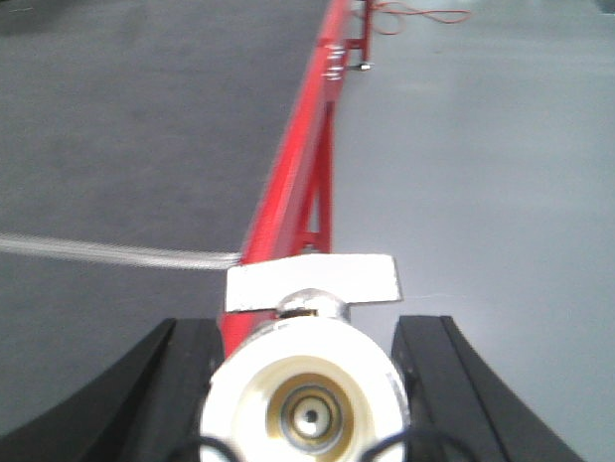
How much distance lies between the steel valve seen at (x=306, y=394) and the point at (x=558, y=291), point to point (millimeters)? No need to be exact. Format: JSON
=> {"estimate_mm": 1582}
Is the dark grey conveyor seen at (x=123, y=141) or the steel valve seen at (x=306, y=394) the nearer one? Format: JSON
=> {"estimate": "steel valve"}
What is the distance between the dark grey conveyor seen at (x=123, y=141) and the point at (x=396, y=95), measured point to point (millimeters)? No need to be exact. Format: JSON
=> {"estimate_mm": 1679}
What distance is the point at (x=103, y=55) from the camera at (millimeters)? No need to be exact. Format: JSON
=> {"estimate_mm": 1015}
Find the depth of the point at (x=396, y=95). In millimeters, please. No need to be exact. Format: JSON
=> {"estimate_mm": 2243}
